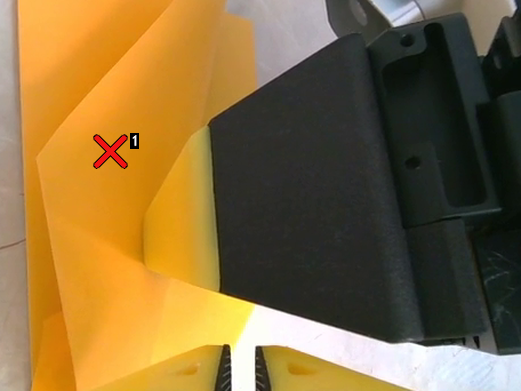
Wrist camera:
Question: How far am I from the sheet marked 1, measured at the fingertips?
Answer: Something like 0.071 m.

